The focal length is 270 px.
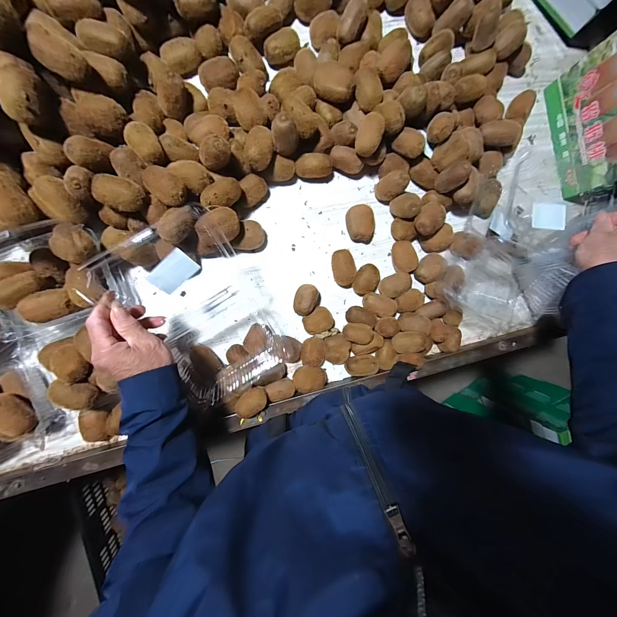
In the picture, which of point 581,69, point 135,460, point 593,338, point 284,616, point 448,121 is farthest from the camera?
point 581,69

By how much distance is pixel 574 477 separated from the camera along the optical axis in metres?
0.205

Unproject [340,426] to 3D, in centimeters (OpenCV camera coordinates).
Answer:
(3.4, 12.6, 29.1)

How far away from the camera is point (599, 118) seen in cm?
51.0

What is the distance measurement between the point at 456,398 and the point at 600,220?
104.6 cm

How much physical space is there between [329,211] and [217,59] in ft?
1.028

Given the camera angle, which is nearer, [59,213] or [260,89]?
[59,213]

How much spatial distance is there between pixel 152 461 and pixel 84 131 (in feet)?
1.529

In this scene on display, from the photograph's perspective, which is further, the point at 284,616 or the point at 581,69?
the point at 581,69

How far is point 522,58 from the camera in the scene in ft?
1.825

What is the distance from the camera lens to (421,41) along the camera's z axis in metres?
0.556

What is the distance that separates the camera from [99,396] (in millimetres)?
409

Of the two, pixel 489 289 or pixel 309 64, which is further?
pixel 489 289

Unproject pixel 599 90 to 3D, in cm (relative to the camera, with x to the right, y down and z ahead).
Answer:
(53.8, -40.3, 50.7)

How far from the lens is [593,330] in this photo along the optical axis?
0.365 m

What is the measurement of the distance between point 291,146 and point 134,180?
0.242 metres

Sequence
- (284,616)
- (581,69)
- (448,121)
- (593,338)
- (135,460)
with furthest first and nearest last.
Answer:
(581,69) → (448,121) → (593,338) → (135,460) → (284,616)

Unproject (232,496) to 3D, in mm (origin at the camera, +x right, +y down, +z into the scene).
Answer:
(-64, 159, 231)

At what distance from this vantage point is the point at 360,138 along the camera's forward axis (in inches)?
18.30

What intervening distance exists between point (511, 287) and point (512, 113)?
359 millimetres

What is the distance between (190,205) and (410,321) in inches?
16.55

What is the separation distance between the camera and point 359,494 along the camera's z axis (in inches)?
8.31

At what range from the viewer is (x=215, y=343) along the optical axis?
0.488 m
